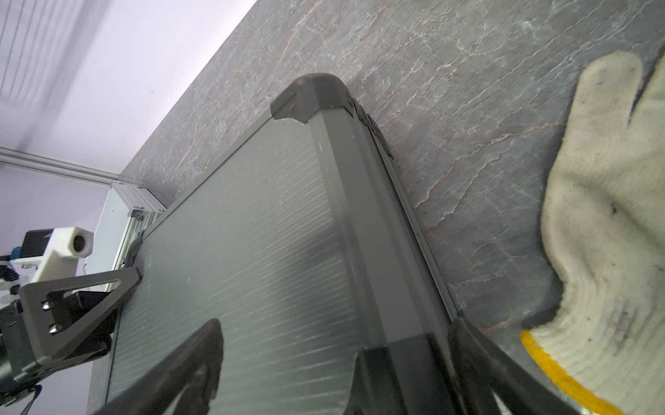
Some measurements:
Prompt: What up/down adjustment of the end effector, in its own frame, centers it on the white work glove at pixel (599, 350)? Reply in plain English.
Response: The gripper's vertical error to the white work glove at pixel (599, 350), expressed in its own frame, is 1.1 inches down.

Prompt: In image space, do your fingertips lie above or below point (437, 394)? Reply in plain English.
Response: In the frame, the fingertips are above point (437, 394).

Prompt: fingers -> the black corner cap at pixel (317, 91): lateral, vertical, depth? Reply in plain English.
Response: You'd move 0.5 inches left, 3.2 inches up and 3.7 inches forward.

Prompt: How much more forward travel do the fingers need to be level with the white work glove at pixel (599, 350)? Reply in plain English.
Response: Around 0.5 inches to go.

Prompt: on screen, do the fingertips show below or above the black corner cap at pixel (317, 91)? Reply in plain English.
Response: In the frame, the fingertips are below the black corner cap at pixel (317, 91).

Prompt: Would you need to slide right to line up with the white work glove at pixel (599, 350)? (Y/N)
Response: Y.

